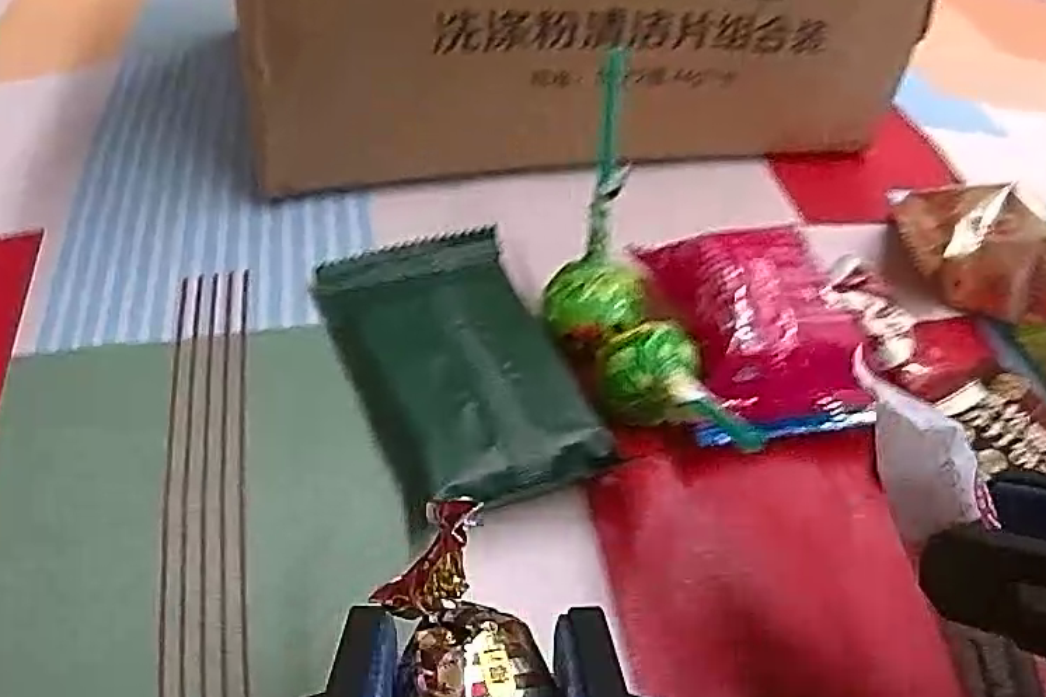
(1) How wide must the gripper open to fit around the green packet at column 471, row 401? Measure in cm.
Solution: Approx. 5.0 cm
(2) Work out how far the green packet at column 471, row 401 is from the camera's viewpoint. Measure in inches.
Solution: Approx. 8.0 in
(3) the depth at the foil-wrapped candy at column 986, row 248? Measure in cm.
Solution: Approx. 22.9 cm
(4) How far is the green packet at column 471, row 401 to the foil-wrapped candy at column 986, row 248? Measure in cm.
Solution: Approx. 16.8 cm
